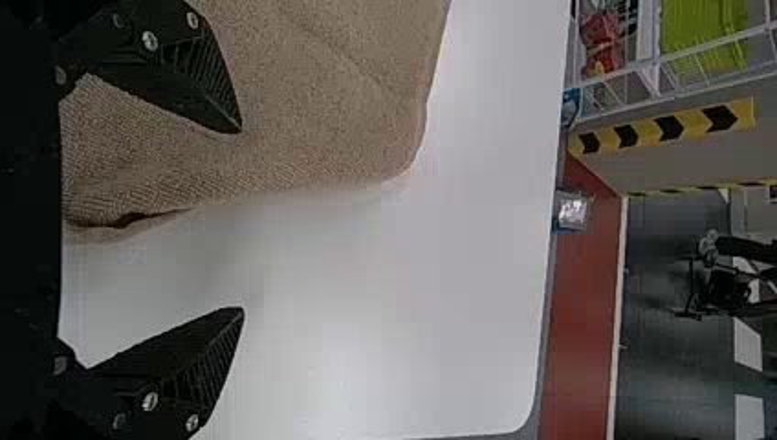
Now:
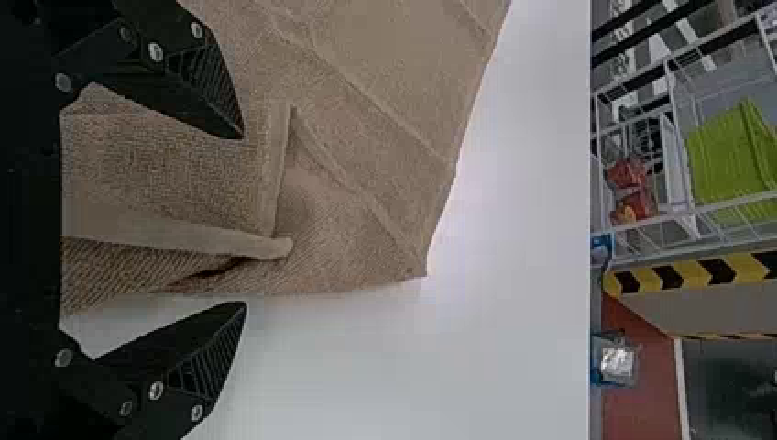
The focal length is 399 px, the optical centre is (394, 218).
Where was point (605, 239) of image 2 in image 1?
[574, 94]
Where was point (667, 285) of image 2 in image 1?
[624, 143]
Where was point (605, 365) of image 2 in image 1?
[563, 214]
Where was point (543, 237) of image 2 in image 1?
[531, 28]
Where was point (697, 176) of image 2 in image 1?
[666, 27]
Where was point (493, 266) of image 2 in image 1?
[493, 41]
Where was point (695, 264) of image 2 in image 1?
[651, 123]
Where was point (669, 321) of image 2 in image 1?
[620, 180]
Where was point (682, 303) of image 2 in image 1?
[634, 161]
